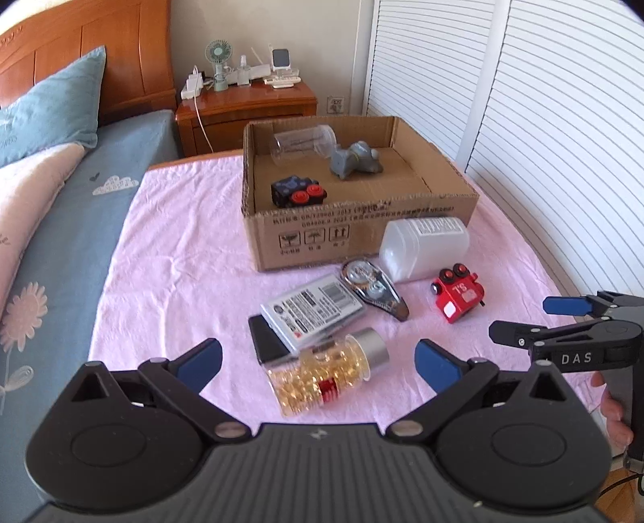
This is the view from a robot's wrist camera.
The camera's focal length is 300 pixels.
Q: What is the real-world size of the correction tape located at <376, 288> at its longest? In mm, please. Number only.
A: 85
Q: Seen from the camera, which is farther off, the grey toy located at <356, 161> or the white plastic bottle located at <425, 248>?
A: grey toy
